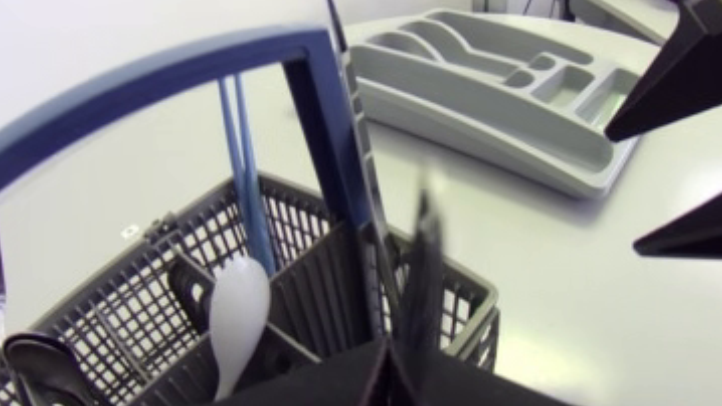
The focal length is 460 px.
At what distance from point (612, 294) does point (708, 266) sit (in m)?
0.103

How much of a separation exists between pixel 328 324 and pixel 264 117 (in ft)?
1.268

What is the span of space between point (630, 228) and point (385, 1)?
79.8 centimetres

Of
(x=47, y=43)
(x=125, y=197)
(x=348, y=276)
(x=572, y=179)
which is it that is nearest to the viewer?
(x=348, y=276)

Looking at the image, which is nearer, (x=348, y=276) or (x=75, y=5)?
(x=348, y=276)

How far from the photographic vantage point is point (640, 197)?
0.365 metres

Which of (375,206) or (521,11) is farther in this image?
(521,11)

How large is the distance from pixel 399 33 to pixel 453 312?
48.6 cm

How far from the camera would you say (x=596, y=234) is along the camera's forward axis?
33.6cm

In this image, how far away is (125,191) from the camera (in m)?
0.455

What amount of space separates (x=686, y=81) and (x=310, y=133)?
174mm

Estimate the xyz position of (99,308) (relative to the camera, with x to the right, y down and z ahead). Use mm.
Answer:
(-122, 47, 183)

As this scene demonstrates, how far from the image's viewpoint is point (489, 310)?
151mm

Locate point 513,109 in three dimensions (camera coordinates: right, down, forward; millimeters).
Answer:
(155, -97, 442)

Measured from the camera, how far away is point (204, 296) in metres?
0.202

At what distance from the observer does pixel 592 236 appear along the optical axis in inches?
13.18

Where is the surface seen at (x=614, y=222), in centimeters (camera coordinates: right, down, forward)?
(21.4, 1.4, 34.4)

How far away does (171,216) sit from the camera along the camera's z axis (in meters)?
0.212

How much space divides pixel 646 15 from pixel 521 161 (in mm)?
825

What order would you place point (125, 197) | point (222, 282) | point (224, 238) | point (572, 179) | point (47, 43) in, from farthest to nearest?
1. point (47, 43)
2. point (125, 197)
3. point (572, 179)
4. point (224, 238)
5. point (222, 282)

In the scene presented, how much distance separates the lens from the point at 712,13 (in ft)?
0.496

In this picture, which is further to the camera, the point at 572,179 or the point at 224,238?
the point at 572,179

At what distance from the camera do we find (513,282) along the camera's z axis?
308 millimetres
